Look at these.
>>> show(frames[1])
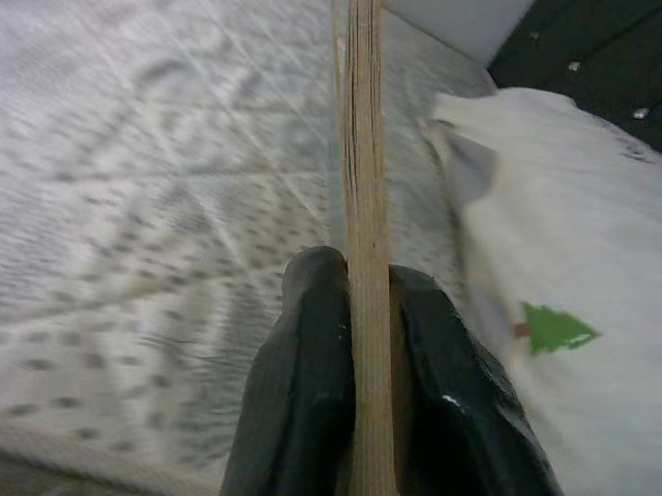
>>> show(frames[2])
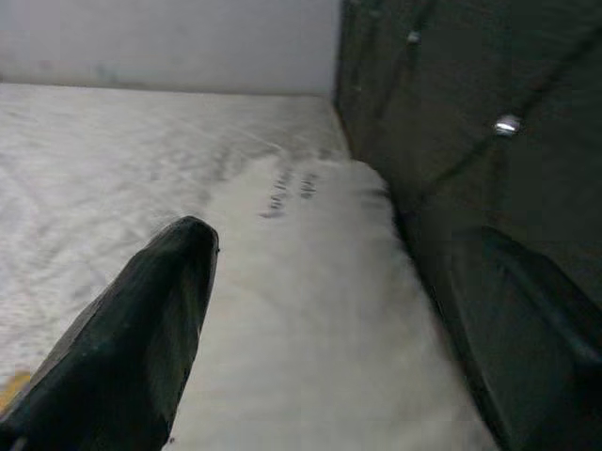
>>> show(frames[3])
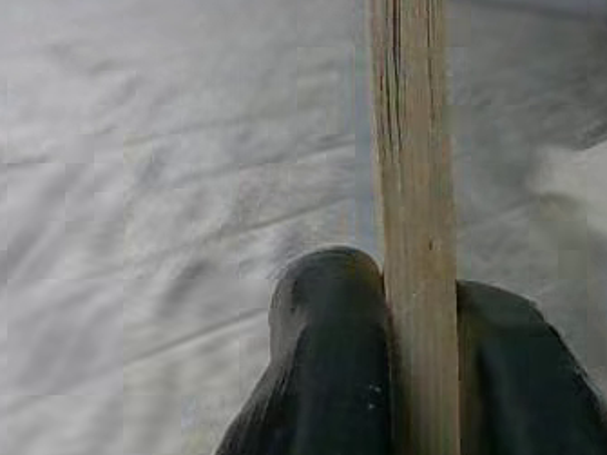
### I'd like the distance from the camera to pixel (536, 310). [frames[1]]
304 millimeters

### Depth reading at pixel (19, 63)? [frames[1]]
334 millimeters

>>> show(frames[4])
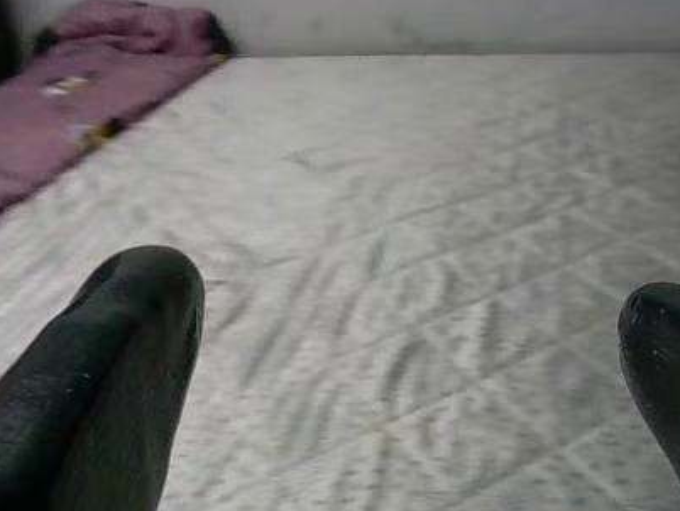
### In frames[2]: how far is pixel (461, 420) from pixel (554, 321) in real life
299 millimeters

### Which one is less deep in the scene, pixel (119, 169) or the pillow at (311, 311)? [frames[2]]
the pillow at (311, 311)

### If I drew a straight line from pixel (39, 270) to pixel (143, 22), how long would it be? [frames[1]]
371 millimeters

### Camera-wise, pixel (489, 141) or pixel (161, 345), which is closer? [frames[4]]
pixel (161, 345)

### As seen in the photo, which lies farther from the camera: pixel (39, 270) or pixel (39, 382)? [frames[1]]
pixel (39, 270)

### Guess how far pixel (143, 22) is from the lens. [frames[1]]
478 millimeters

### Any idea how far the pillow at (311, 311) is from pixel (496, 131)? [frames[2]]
240 millimeters

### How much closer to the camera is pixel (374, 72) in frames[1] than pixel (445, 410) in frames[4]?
499 millimeters

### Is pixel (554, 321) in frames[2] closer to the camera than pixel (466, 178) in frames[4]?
yes

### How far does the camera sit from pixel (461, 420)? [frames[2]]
311 millimeters

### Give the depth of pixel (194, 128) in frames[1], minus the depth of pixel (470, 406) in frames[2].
61 millimeters

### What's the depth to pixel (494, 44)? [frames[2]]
354 millimeters

